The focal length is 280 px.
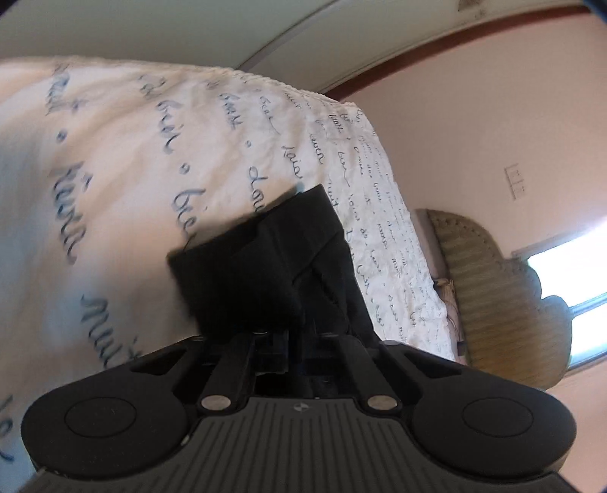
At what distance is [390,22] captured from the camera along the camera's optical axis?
74.5 cm

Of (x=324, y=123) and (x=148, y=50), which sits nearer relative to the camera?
(x=324, y=123)

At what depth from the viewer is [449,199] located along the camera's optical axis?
1317 mm

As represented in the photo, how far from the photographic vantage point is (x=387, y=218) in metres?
0.475

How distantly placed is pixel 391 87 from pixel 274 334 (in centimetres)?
156.0

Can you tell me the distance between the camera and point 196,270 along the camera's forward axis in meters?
0.134

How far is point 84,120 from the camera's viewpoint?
0.099 metres

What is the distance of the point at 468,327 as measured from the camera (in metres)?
1.460

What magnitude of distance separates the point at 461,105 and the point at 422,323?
1.245m

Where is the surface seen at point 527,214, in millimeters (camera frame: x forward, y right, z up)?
(1142, 1226, 224)

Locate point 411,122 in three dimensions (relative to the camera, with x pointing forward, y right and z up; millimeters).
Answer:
(1280, 583, 698)

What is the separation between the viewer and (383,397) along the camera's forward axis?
6.3cm

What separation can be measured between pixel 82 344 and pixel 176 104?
152 millimetres

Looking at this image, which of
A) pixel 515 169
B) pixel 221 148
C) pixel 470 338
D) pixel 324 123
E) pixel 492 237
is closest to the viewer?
pixel 221 148

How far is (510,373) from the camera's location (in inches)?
56.04

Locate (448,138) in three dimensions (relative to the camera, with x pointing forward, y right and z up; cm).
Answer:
(121.6, 76.7, 60.1)

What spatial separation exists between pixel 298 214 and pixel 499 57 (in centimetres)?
161.2

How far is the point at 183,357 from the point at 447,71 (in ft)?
5.320

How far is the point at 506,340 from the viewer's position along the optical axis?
4.484ft

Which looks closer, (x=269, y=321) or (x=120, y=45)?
(x=269, y=321)

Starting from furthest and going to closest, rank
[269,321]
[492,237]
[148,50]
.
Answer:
[492,237], [148,50], [269,321]

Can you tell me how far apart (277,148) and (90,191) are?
0.554 ft
